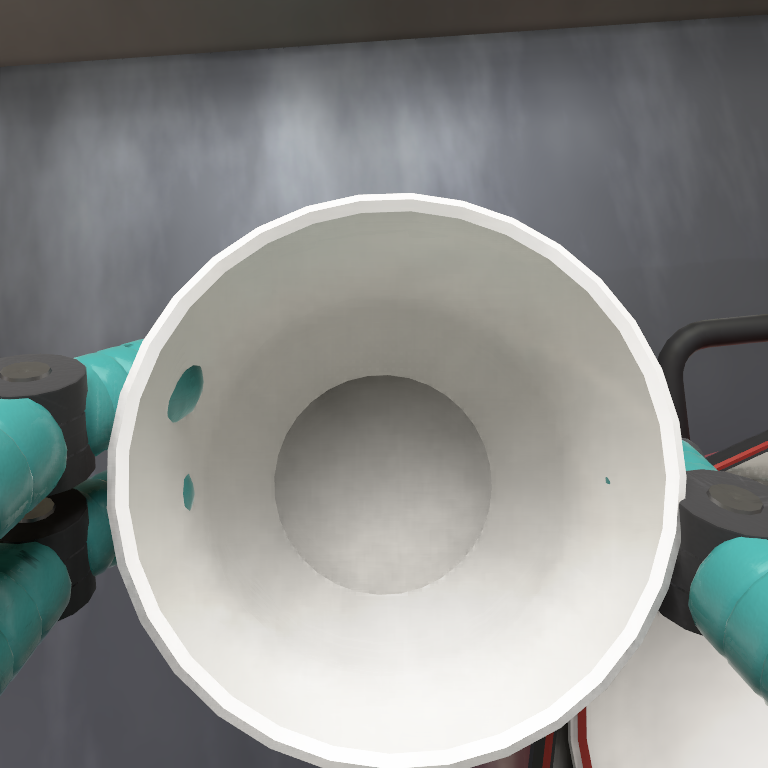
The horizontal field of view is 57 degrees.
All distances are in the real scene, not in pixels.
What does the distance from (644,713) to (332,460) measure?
19.7cm

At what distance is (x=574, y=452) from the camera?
140mm

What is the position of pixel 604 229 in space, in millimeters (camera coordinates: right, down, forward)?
(108, -75, 342)

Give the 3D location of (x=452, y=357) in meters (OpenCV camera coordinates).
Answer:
(0.016, -0.006, 0.159)

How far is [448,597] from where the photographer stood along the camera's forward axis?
0.154 metres

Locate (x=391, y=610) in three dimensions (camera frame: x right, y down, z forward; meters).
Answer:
(0.002, 0.050, 0.154)

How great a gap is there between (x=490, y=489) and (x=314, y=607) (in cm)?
4.8

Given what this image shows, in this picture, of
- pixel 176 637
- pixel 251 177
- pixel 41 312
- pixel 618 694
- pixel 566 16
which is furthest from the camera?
pixel 566 16

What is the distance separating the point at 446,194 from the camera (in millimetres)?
343

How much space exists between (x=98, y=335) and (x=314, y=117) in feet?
0.491

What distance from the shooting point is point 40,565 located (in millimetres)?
100

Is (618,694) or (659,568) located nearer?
(659,568)

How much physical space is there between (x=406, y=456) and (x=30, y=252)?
248 mm

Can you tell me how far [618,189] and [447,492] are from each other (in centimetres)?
24.3

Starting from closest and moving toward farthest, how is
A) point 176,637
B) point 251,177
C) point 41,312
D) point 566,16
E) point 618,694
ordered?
point 176,637, point 618,694, point 41,312, point 251,177, point 566,16

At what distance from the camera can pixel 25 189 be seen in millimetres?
334

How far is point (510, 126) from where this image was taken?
353mm

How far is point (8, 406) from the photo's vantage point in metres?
0.091

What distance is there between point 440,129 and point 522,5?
7.9 centimetres

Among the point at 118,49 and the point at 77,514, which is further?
the point at 118,49

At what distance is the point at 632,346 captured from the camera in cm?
10.6

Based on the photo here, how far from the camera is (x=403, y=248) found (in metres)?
0.122
